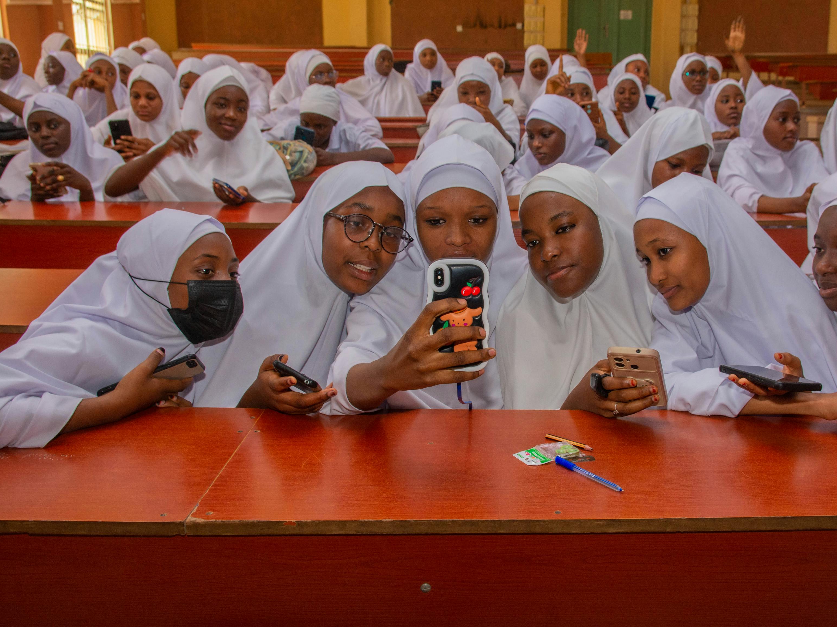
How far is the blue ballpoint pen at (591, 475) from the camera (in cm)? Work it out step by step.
Edges: (554, 458), (622, 489)
Physical size parallel to the image plane ≈ 14.2 cm
Size in pixels = √((622 − 554)² + (489 − 458)²) = 75 px
Focal length ≈ 700 px
Depth = focal length × physical size ÷ size in pixels = 700 × 14.2 ÷ 75 = 132.5 cm
